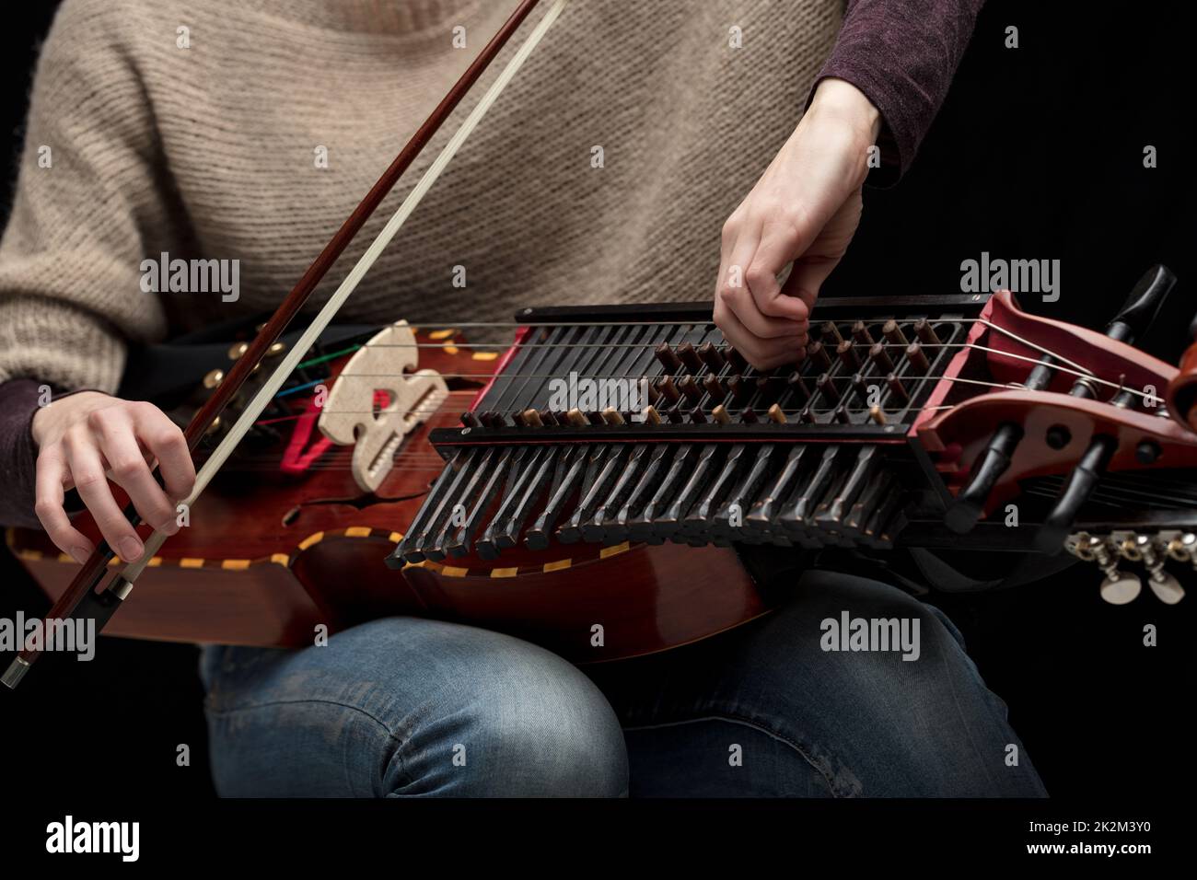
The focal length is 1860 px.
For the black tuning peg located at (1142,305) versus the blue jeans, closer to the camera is the black tuning peg.
